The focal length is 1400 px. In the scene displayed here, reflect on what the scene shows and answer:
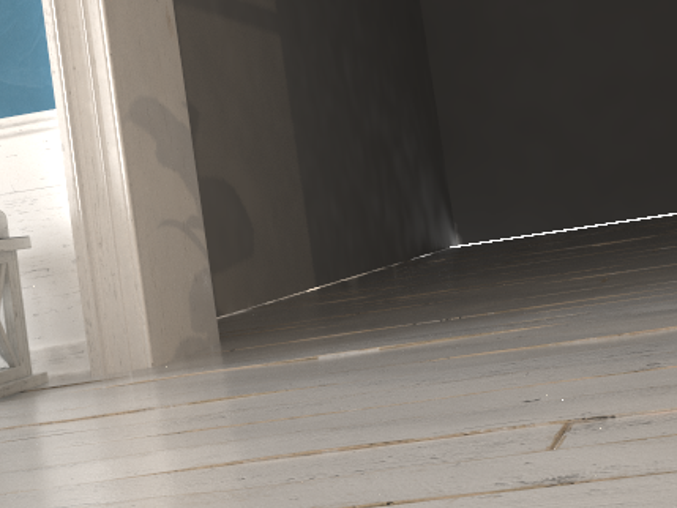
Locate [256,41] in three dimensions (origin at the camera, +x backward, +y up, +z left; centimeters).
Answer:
(-558, 85, 33)

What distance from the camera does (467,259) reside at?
20.9 ft

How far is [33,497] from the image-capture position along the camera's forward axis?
1.60 meters

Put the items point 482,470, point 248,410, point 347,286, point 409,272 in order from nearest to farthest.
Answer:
1. point 482,470
2. point 248,410
3. point 347,286
4. point 409,272

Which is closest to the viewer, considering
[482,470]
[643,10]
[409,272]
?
[482,470]

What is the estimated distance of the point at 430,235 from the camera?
326 inches

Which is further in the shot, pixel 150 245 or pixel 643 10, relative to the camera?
pixel 643 10

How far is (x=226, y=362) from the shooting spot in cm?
296

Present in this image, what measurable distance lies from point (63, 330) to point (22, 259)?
19cm

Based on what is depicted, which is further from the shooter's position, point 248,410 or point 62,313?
point 62,313

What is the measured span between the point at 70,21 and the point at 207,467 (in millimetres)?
1766

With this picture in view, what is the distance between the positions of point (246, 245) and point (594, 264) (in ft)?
4.51

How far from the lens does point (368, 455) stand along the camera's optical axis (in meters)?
1.51

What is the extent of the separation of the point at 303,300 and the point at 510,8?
4392mm

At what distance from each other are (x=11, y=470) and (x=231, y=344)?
158 centimetres

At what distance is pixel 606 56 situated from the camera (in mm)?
8731

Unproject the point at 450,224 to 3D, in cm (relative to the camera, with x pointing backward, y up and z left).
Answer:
(-894, 19, -72)

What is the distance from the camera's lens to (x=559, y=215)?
888 centimetres

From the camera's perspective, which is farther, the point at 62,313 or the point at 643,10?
the point at 643,10

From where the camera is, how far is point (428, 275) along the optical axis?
5488 mm

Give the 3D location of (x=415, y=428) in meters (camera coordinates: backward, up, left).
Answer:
(-1.61, -0.20, -0.09)

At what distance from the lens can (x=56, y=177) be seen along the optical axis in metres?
3.20

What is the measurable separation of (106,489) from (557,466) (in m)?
0.54
